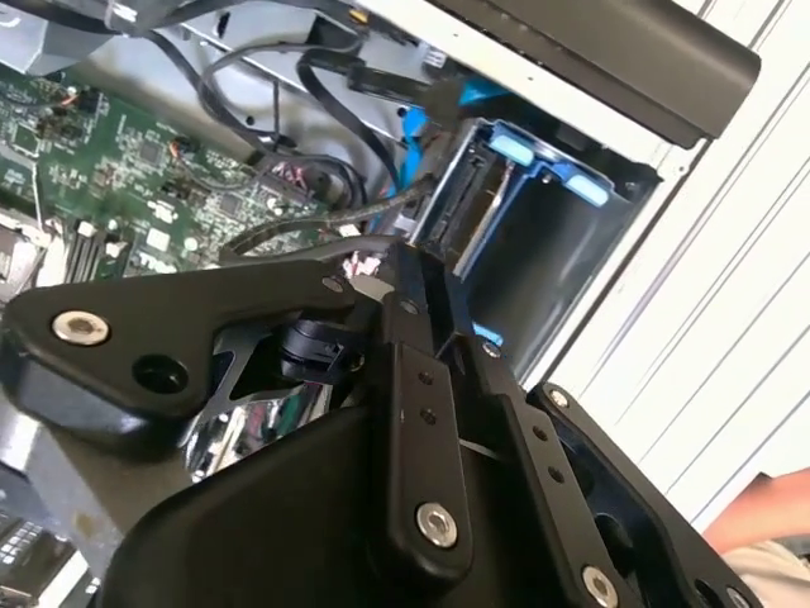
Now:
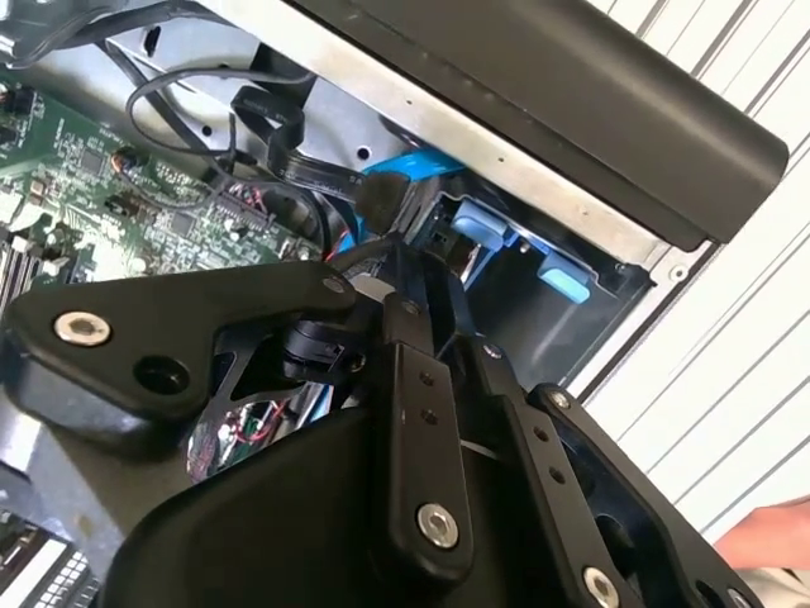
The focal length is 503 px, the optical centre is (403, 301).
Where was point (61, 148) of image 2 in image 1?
[122, 142]
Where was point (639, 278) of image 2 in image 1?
[648, 177]
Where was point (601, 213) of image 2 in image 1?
[614, 121]
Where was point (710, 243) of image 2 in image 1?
[705, 140]
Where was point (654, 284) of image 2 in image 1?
[661, 179]
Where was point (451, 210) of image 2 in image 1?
[487, 135]
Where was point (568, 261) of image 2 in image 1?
[588, 174]
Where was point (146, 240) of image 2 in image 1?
[196, 221]
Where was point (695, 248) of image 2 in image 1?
[693, 146]
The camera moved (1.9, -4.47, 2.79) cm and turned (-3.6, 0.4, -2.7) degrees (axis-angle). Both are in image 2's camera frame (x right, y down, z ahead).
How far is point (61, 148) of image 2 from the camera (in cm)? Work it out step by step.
In image 1: (122, 142)
Lens distortion: small
Corrected for the turn = (122, 142) rotated by (3.6, -0.4, 2.7) degrees = (120, 92)
Parallax in x = 120 − 61 = 59 px
Pixels from centre = 120 − 403 = -283 px
Depth = (focal length × move right − pixels from centre × move ahead) ÷ parallax = (503 × 1.9 − (-283) × 2.79) ÷ 59 = (955.7 − (-789.57)) ÷ 59 = 1745.27 ÷ 59 = 29.6 cm
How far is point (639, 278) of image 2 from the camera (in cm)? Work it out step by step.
In image 1: (648, 177)
Lens distortion: small
Corrected for the turn = (648, 177) rotated by (3.6, -0.4, 2.7) degrees = (654, 155)
Parallax in y = 155 − 278 = -123 px
Pixels from centre = 155 − 301 = -146 px
Depth = (focal length × move down − pixels from centre × move ahead) ÷ parallax = (503 × (-4.47) − (-146) × 2.79) ÷ (-123) = (-2248.41 − (-407.34)) ÷ (-123) = -1841.07 ÷ (-123) = 15.0 cm
